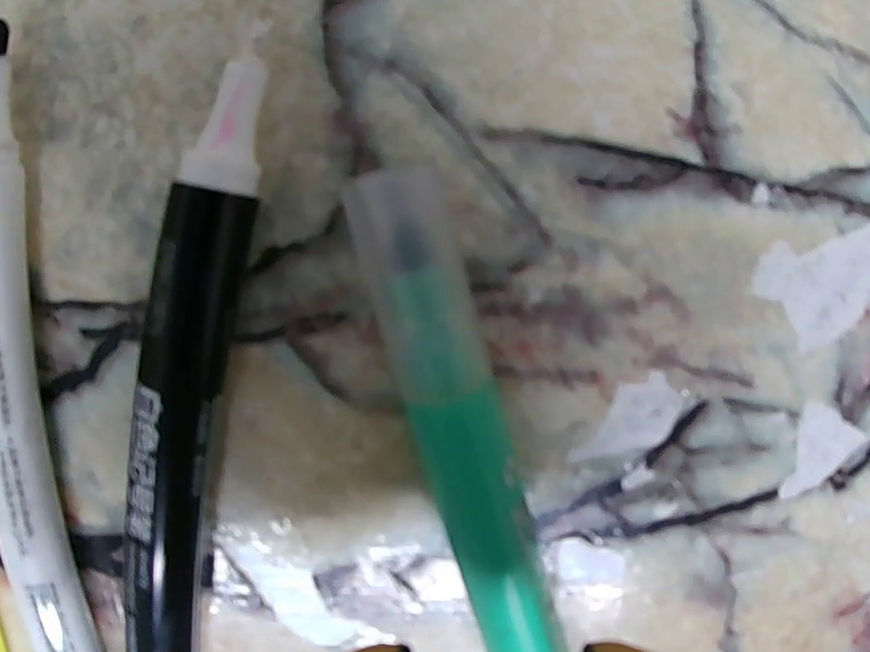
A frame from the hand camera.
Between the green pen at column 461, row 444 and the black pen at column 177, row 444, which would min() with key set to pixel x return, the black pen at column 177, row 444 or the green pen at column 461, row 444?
the black pen
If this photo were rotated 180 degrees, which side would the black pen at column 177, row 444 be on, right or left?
right
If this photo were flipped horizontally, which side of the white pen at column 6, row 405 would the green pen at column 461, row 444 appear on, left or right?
left
